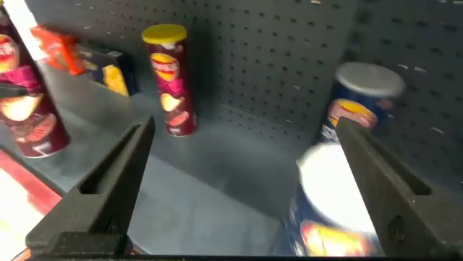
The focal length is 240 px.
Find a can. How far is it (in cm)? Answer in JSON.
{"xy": [164, 36], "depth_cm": 35.4}
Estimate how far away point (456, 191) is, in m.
0.359
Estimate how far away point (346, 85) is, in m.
0.280
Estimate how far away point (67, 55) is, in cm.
62.9
